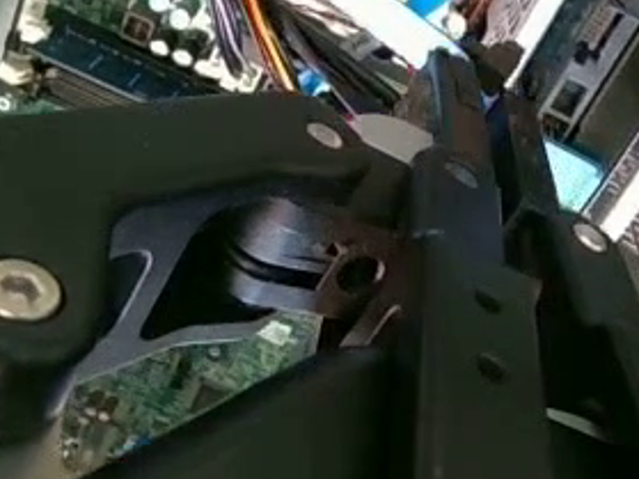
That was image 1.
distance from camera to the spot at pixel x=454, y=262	9.6 cm
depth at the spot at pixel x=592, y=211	20.5 cm
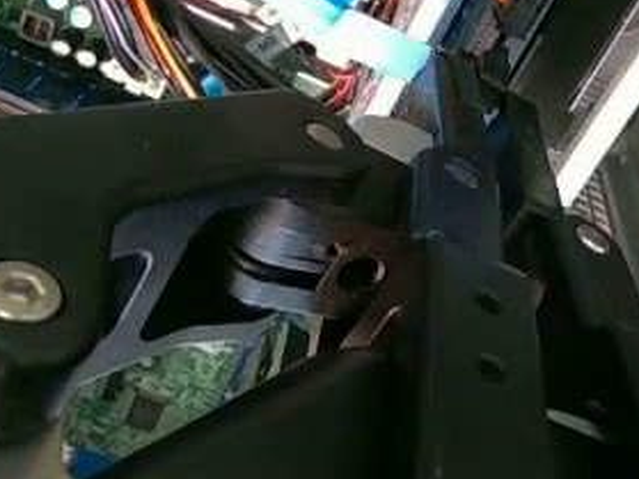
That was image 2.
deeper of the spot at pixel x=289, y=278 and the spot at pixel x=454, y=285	the spot at pixel x=289, y=278
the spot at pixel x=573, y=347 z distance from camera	10.3 cm
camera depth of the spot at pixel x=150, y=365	40.9 cm
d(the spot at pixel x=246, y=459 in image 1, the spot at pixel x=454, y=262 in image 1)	3.4 cm
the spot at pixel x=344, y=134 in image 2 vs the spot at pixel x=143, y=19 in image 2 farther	the spot at pixel x=143, y=19 in image 2
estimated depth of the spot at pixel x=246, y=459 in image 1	7.4 cm
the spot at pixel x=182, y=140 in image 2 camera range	10.0 cm
